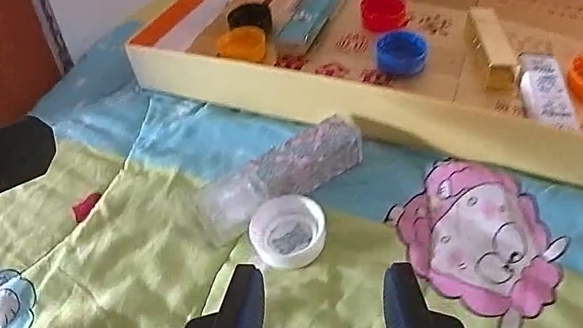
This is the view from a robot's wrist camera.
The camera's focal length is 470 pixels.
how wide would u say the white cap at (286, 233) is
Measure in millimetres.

32

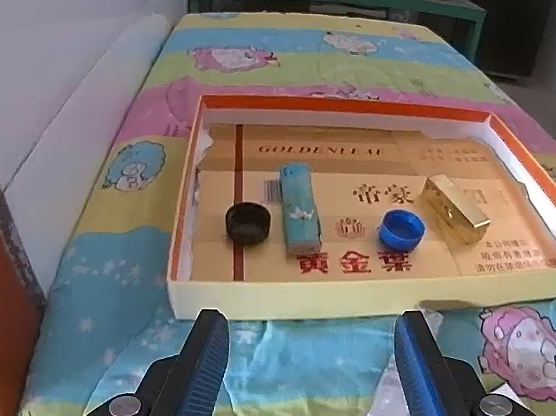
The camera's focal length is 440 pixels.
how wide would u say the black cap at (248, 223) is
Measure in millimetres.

30

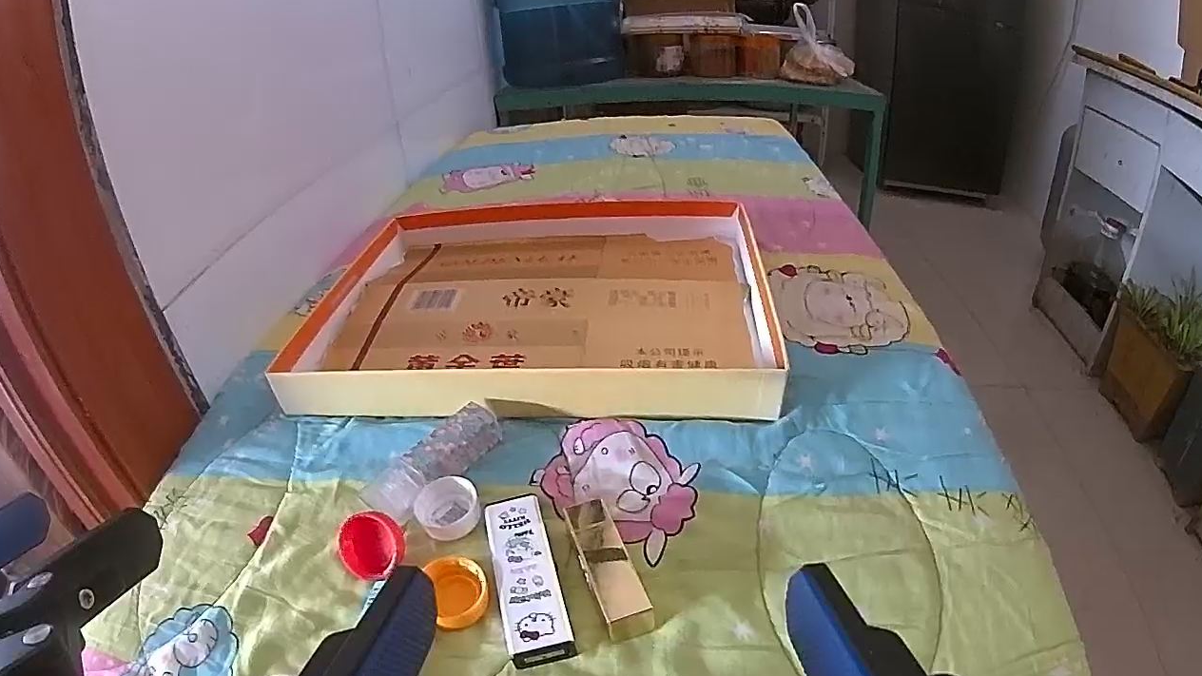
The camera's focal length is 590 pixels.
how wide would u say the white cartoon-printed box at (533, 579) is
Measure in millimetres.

25

